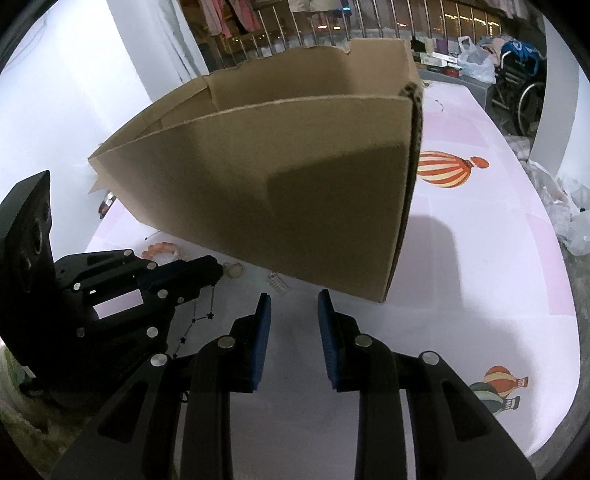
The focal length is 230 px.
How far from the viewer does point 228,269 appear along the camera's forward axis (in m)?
0.164

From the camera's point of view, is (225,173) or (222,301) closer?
(225,173)

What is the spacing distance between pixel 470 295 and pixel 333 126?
5.06 inches

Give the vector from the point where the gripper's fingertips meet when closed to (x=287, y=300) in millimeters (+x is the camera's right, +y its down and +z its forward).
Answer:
(-4, -2, 9)

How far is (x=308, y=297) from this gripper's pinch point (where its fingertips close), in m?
0.012

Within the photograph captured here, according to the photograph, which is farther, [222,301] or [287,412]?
[222,301]

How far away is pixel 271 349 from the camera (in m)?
0.123

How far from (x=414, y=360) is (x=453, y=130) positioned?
0.910 ft

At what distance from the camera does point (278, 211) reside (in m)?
0.087

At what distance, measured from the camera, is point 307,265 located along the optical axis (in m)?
0.119

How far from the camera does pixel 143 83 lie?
30.73 inches

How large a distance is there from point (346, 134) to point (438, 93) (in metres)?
0.417

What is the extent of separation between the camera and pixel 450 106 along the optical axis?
0.793 feet

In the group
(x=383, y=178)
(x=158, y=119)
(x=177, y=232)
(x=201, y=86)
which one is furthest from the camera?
(x=201, y=86)

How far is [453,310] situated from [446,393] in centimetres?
6.8

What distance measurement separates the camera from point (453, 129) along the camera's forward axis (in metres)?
0.204

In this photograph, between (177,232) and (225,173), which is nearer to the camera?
(225,173)

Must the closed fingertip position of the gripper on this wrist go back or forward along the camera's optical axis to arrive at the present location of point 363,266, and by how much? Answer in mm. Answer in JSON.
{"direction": "back", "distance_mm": 34}

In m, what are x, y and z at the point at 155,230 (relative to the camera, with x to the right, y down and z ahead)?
(-0.154, -0.016, 0.225)

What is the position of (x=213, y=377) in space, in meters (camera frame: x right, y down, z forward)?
(-0.026, 0.043, 0.062)

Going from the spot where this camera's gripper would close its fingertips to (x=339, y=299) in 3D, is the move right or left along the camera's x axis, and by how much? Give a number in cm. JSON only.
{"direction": "right", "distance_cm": 2.7}

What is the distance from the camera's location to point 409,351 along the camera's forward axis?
100 millimetres

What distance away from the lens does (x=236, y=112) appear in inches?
2.05

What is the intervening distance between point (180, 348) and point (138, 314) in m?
0.054

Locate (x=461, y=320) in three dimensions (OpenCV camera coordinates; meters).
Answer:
(0.098, 0.044, 0.098)

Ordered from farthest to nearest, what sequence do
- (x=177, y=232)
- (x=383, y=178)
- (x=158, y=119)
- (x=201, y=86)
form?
(x=201, y=86)
(x=158, y=119)
(x=177, y=232)
(x=383, y=178)

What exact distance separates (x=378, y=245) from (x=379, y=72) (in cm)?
21.5
